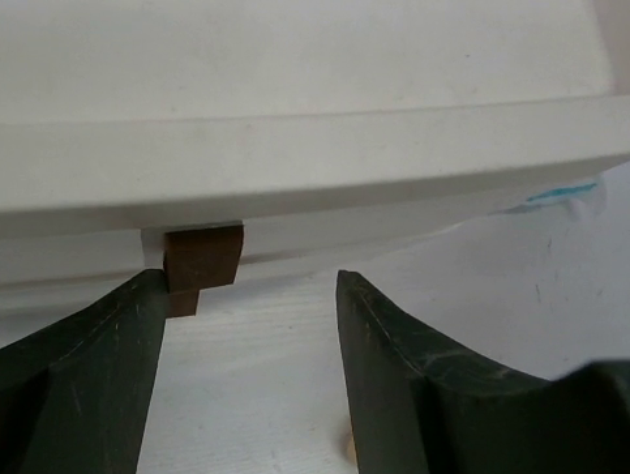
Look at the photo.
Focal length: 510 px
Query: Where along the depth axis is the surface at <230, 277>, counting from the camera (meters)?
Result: 0.153 meters
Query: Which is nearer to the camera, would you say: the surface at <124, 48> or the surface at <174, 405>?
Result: the surface at <124, 48>
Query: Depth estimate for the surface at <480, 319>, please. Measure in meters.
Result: 0.408 meters
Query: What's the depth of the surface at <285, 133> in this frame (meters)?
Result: 0.105 meters
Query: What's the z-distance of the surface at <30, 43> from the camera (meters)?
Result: 0.096 meters
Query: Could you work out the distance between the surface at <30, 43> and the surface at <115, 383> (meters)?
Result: 0.070 meters
